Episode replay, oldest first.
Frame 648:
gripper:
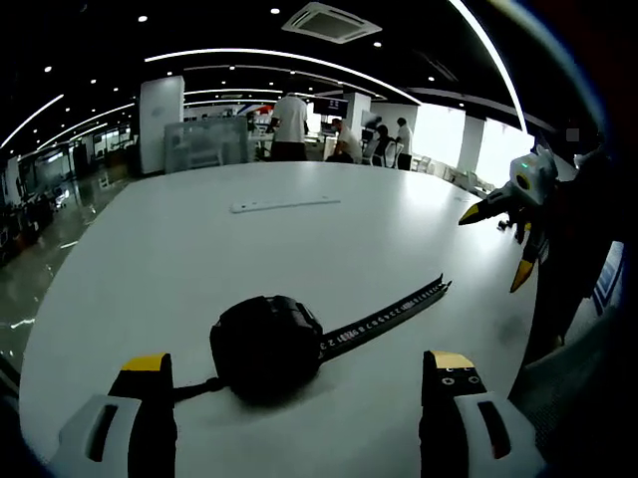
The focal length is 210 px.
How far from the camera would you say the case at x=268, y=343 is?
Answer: Looks like 12.4 centimetres.
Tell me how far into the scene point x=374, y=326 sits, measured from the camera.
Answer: Estimated at 22.1 centimetres.
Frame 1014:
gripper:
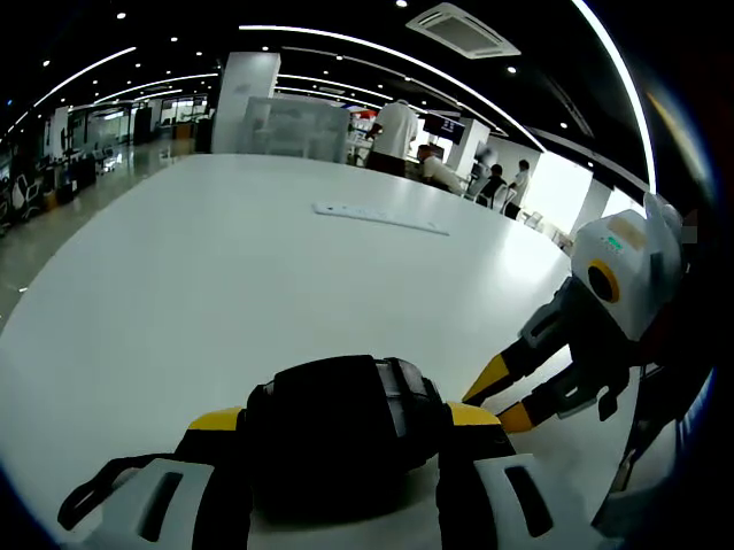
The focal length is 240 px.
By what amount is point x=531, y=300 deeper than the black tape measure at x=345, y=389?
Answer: Roughly 32.1 centimetres.
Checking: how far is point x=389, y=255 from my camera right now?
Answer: It's about 34.5 centimetres away.
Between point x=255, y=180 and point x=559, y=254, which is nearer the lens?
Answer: Point x=255, y=180 is the nearer one.
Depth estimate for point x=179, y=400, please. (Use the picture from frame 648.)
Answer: Roughly 12.8 centimetres.
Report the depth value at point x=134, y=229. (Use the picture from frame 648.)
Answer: 35.5 centimetres.
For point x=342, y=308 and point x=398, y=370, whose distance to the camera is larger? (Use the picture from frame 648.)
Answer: Probably point x=342, y=308.
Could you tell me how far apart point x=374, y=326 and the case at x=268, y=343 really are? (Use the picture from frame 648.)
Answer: About 14.1 centimetres, straight-line.
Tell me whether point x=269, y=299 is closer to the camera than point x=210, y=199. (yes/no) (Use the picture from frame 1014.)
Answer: yes
